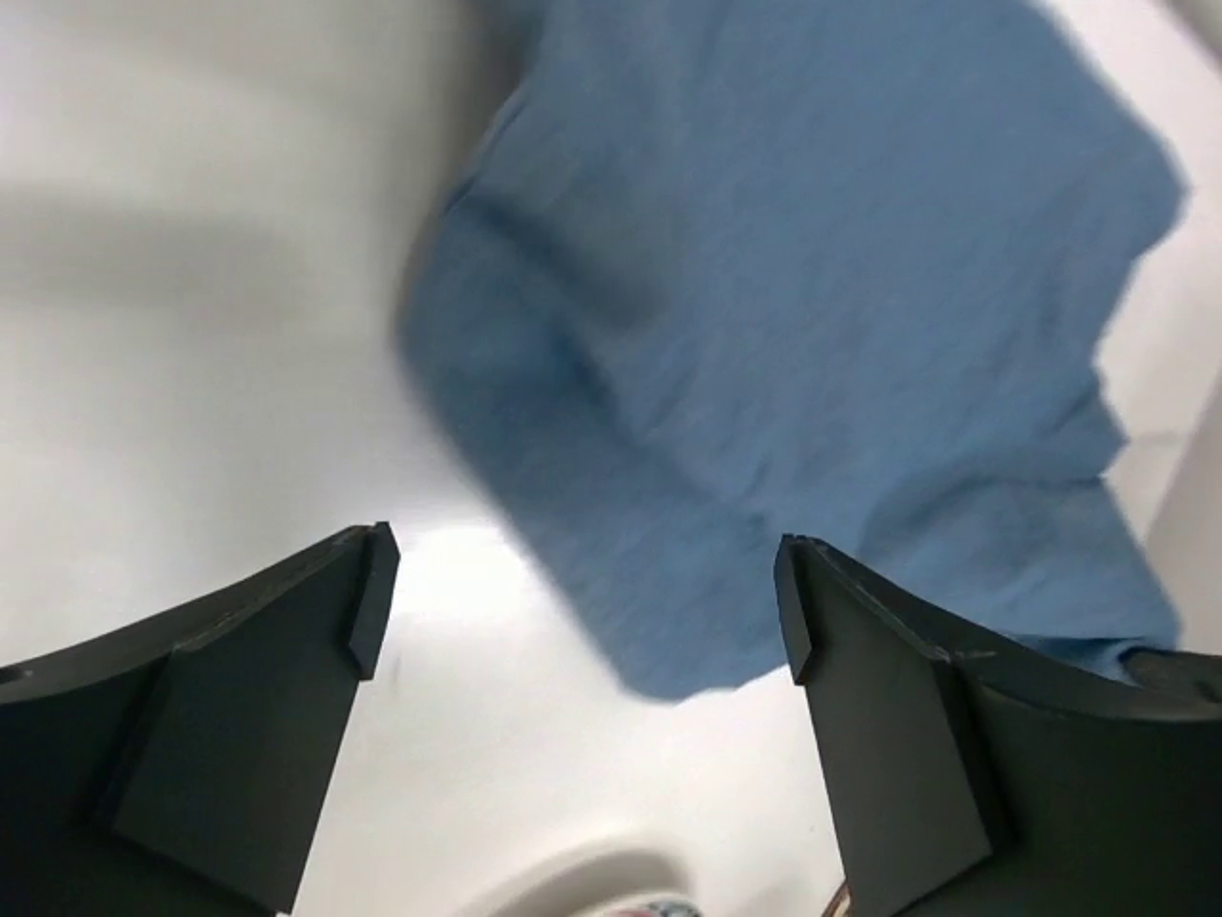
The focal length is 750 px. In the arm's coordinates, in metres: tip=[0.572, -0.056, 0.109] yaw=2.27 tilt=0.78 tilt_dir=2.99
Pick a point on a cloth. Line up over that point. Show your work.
Cloth: pixel (778, 268)
Spot straight below the gripper: (411, 429)
Error right in the picture ≈ 0.138 m
Error up in the picture ≈ 0.035 m
Picture right, in the arm's axes = (cos(yaw), sin(yaw)) = (cos(2.27), sin(2.27)) = (-0.644, 0.765)
Picture up, in the arm's axes = (-sin(yaw), cos(yaw)) = (-0.765, -0.644)
Move = error right × picture right + error up × picture up = 0.138 × (-0.644, 0.765) + 0.035 × (-0.765, -0.644) = (-0.116, 0.083) m
New position = tip + move = (0.572, -0.056) + (-0.116, 0.083) = (0.456, 0.027) m
Length of the move = √((-0.116)² + 0.083²) = 0.143 m
Already lined up (within 0.02 m)? 0.143 ≥ 0.02, so no
